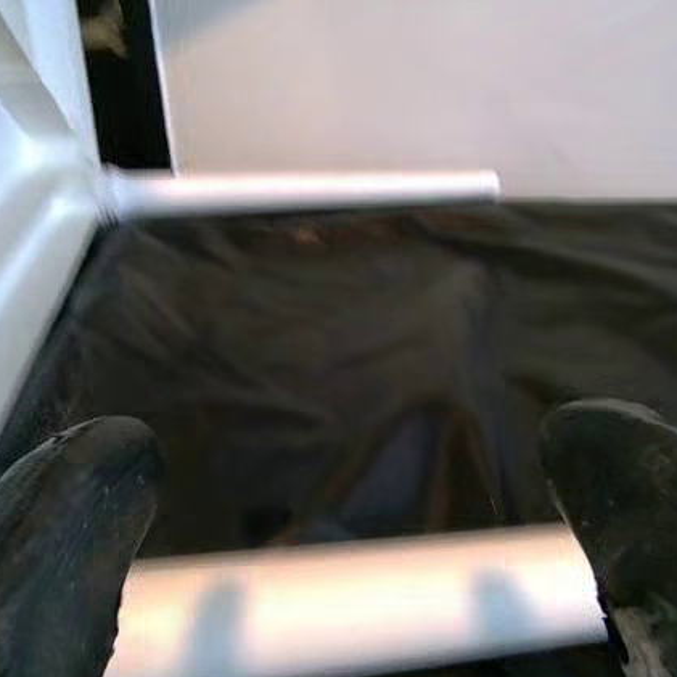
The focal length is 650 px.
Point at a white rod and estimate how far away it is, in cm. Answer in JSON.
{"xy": [135, 193], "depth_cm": 54.7}
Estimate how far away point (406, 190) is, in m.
0.59
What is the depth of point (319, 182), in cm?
57.7
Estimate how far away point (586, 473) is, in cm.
8.8
